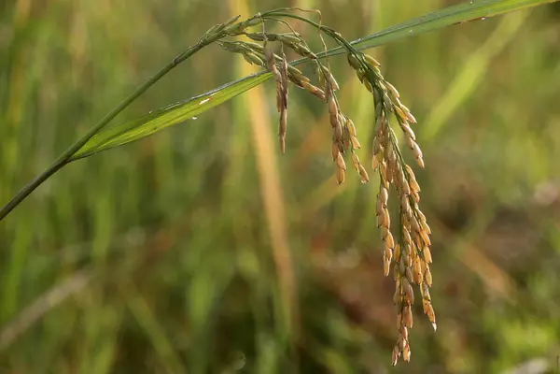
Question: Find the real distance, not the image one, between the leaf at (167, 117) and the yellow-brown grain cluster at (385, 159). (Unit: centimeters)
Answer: 11.8

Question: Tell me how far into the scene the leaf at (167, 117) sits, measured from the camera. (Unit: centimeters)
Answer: 47.8

